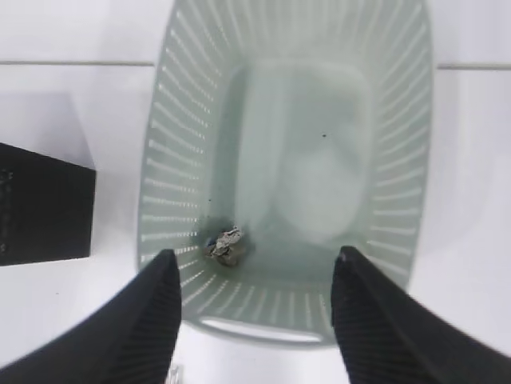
The paper wad is where the pen holder at pixel (40, 204) has to end up. Which way does it move, left or right? Answer in JSON.
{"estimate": "right"}
Please state how far the basket at pixel (184, 120) has to travel left/right, up/down and forward/back, in directions relative to the camera, to get to the pen holder at pixel (40, 204). (in mm) A rough figure will do. Count right and up and forward as positive. Answer in JSON.
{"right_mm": -91, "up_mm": -58, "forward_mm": -17}
Against the basket at pixel (184, 120), is the paper wad down or up in the picture? Answer in JSON.
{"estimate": "down"}
